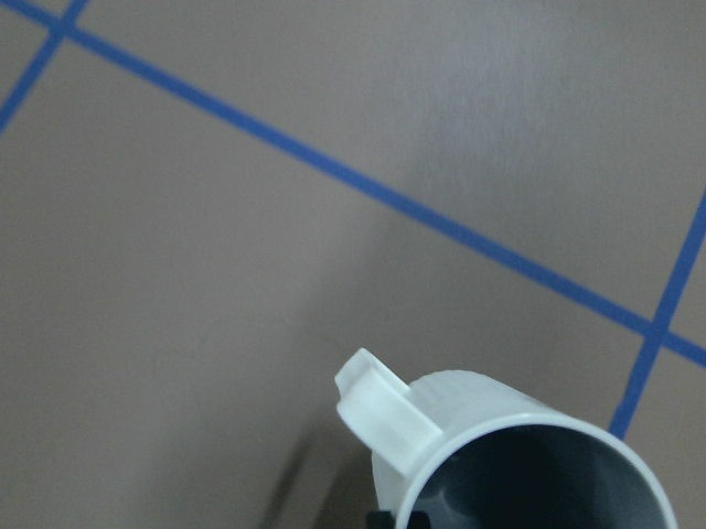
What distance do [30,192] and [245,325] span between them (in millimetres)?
150

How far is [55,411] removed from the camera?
280 mm

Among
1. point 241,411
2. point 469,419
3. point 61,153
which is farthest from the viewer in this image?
point 61,153

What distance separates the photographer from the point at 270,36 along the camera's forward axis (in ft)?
1.04

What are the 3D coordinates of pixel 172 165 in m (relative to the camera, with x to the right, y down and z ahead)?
(-0.108, -0.058, 0.304)

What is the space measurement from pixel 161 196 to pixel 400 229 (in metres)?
0.14

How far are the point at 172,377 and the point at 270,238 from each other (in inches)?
3.75

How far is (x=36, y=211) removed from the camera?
298 mm

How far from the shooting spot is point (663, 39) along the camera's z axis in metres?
0.32

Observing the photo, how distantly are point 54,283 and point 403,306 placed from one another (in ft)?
0.66

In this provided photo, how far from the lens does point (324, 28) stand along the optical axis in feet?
1.05

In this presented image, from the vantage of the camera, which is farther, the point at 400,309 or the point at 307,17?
the point at 307,17

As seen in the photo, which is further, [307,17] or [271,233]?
[307,17]

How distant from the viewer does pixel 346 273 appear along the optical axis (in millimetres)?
296

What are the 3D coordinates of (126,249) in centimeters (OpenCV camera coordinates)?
(-13.2, -0.8, 29.5)

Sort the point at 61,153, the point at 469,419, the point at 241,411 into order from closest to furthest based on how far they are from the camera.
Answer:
the point at 469,419 → the point at 241,411 → the point at 61,153

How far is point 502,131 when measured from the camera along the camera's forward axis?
0.31 meters

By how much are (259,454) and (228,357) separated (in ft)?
0.18

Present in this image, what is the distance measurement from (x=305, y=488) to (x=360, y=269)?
0.12 metres

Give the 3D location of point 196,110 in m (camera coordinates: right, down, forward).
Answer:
(-0.095, -0.092, 0.309)

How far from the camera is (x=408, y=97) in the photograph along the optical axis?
314mm

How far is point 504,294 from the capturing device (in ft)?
0.97
